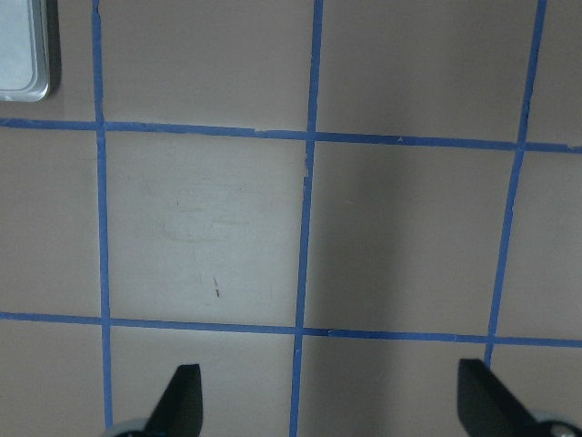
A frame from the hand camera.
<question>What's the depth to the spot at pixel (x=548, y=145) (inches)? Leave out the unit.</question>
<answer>19.2</answer>
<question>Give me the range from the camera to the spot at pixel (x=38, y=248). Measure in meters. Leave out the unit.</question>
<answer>0.511</answer>
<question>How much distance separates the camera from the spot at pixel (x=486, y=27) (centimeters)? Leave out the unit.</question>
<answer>46.4</answer>
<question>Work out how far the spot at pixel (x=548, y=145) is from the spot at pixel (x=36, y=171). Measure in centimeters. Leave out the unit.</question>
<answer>59.8</answer>
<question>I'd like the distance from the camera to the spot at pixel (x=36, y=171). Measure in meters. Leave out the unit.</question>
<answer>0.494</answer>
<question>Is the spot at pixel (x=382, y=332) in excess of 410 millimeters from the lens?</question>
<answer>Yes</answer>
